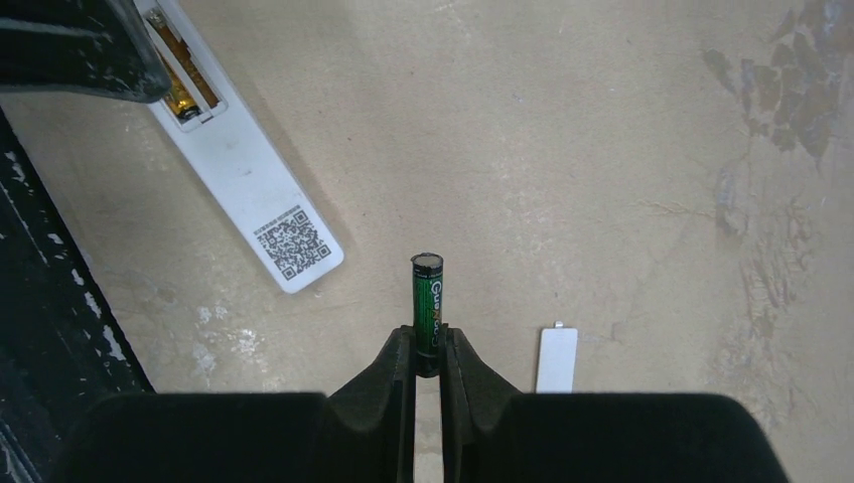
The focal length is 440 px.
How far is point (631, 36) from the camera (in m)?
0.254
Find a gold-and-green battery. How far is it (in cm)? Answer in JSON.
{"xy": [428, 262], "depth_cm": 13.4}
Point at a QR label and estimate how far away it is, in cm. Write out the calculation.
Location: (294, 247)
Endpoints: (276, 218), (308, 267)
Span in pixels = sqrt((308 - 276)^2 + (267 - 218)^2) = 59 px
True span ≈ 2.8 cm
Distance from the camera = focal length * true span / span in pixels = 440 * 2.8 / 59 = 20.9 cm
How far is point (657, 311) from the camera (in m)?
0.282
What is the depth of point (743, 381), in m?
0.306
